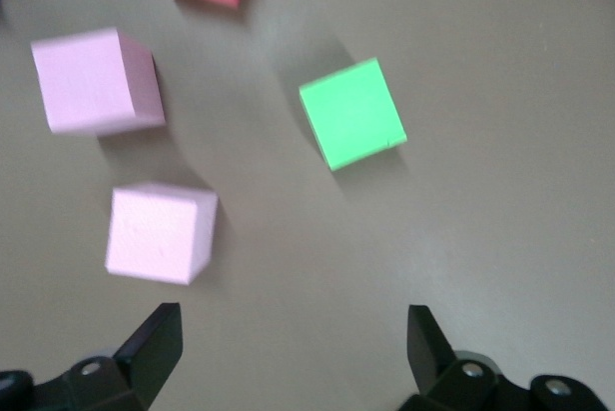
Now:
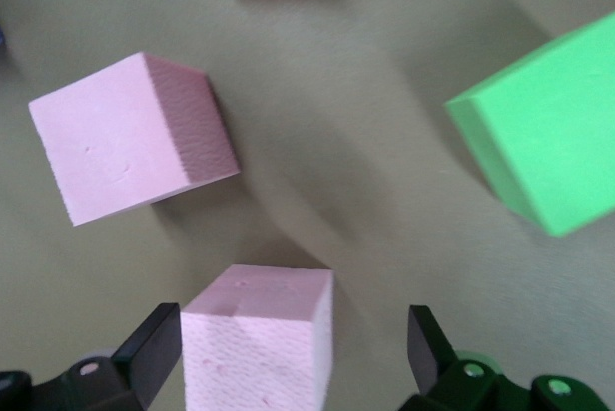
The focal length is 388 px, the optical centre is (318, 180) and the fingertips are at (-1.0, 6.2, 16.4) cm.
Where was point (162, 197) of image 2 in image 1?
[111, 127]
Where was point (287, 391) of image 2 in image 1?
[174, 247]
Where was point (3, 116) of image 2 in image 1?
out of view
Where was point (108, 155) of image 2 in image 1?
[83, 88]
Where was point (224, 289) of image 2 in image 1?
[143, 186]
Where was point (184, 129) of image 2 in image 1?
[135, 81]
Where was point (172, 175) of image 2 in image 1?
[124, 107]
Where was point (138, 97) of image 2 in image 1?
[109, 55]
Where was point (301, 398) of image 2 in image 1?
[181, 251]
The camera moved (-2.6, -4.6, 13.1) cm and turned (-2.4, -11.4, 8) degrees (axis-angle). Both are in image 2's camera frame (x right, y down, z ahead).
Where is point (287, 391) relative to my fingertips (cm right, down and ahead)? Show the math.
Same point in image 1: (174, 247)
Lens distortion: small
Without the rotation = (174, 247) rotated by (2.4, 11.4, -8) degrees = (266, 241)
Shift in y = 241 - 391 = -150 px
Pixels from centre = 241 - 180 = 61 px
Depth = (focal length × move down - pixels from centre × move ahead) / shift = (388 × (-4.6) - 61 × 13.1) / (-150) = (-1784.8 - 799.1) / (-150) = -2583.9 / (-150) = 17.2 cm
Right of the camera = (x - centre x) × depth / focal length = (287 - 318) × 17.2 / 388 = -1.4 cm
Down from the camera = (y - centre y) × depth / focal length = (391 - 180) × 17.2 / 388 = 9.4 cm
From the fingertips = (right, down, depth) - fingertips = (-1.4, 9.4, 17.2) - (-1.0, 6.2, 16.4) = (-0.4, 3.2, 0.8) cm
Between the fingers? no
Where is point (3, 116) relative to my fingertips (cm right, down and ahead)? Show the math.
Same point in image 1: out of view, so can't triangulate
Estimated depth ≈ 24.1 cm
Right of the camera ≈ -19.8 cm
Down from the camera ≈ -4.0 cm
From the fingertips = (right, down, depth) - fingertips = (-19.8, -4.0, 24.1) - (-1.0, 6.2, 16.4) = (-18.8, -10.2, 7.7) cm
Between the fingers? no
